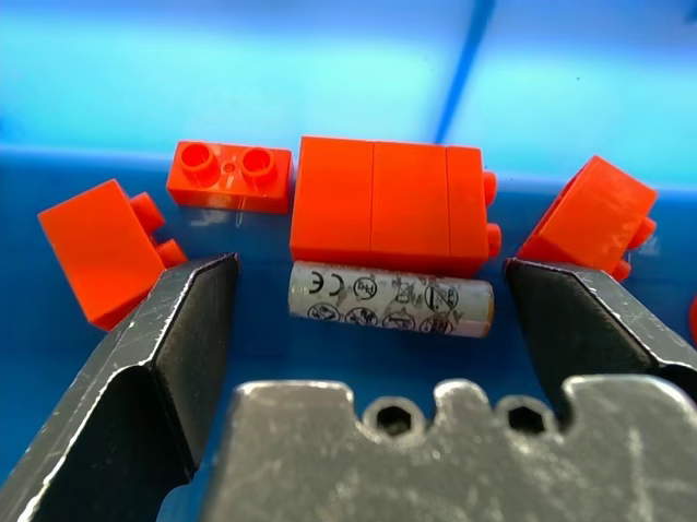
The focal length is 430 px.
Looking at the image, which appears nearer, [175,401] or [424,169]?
[175,401]

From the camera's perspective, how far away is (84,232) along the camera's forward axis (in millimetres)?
96

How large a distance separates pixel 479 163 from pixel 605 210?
33mm

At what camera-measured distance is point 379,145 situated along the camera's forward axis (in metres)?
0.106

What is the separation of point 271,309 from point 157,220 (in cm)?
3.5

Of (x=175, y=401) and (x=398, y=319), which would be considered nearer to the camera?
(x=175, y=401)

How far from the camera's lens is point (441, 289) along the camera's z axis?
0.316 ft

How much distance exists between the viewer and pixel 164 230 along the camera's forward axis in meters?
0.111

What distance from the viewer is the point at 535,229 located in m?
0.113

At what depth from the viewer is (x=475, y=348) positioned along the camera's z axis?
0.105 meters

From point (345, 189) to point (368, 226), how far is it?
1.1 centimetres

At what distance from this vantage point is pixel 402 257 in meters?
0.097

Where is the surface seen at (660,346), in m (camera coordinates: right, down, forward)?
(0.045, 0.012, 0.061)

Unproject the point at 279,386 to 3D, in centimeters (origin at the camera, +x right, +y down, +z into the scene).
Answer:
(-0.9, 1.6, 5.3)

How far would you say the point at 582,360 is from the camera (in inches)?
2.90

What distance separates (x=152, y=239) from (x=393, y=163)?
0.061 metres

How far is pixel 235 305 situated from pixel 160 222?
0.091ft

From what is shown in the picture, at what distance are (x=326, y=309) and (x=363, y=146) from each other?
4.1cm

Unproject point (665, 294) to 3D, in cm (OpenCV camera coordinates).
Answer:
(8.2, 0.9, 11.1)

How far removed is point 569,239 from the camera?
10.3cm

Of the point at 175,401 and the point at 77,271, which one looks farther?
the point at 77,271
